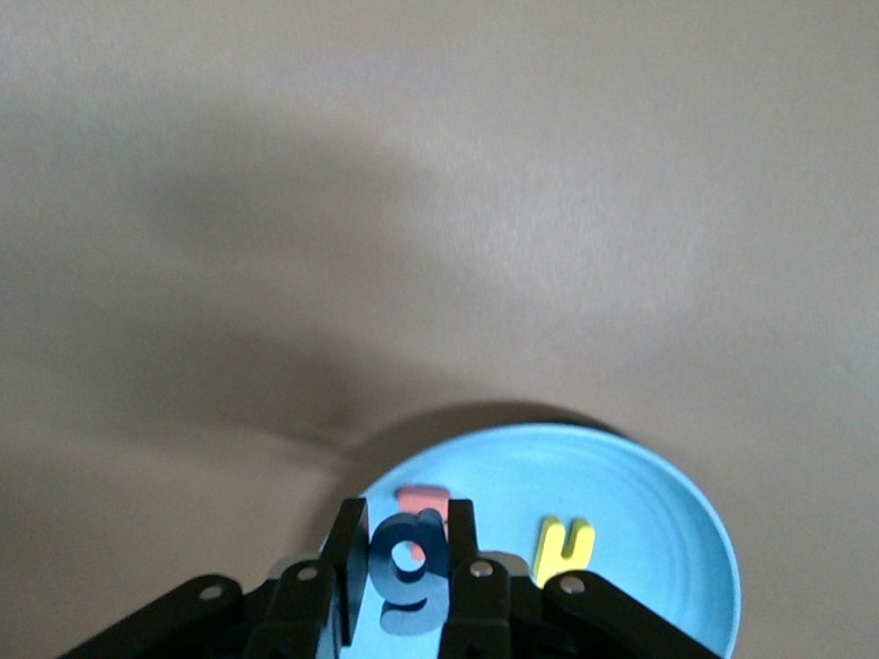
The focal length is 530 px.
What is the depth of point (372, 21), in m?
0.200
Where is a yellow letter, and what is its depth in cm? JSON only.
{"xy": [561, 547], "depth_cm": 24.0}
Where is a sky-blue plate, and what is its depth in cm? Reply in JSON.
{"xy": [659, 529], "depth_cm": 24.5}
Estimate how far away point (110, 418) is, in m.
0.225
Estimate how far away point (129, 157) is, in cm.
20.4
